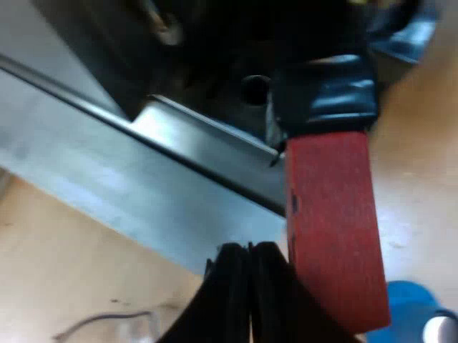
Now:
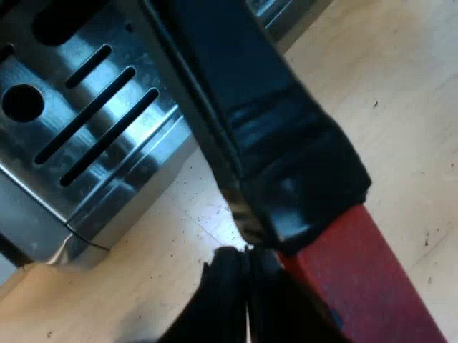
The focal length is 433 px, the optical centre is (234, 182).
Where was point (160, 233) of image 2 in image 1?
[383, 170]
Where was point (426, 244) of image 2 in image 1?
out of view
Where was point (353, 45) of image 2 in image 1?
out of view
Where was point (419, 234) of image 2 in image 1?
out of view
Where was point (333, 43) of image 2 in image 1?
out of view
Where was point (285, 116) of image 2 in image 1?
moved
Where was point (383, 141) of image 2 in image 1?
out of view
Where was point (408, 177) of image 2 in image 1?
out of view
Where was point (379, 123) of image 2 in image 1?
out of view
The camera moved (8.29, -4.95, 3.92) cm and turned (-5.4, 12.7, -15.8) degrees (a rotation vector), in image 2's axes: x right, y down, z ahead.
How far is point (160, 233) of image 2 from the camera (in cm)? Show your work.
In image 1: (383, 170)
Lens distortion: small
With the camera's turn undone = (383, 170) rotated by (5.4, -12.7, 15.8) degrees = (286, 157)
Disparity in x = 286 - 160 = 126 px
Pixels from centre = 286 - 234 = 52 px
Depth = (focal length * move right - pixels from centre * move ahead) / disparity = (433 * 8.29 - 52 * 3.92) / 126 = (3589.57 - 203.84) / 126 = 3385.73 / 126 = 26.9 cm
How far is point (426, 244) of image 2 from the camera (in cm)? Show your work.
In image 1: out of view, so can't triangulate
Estimated depth ~ 31.2 cm
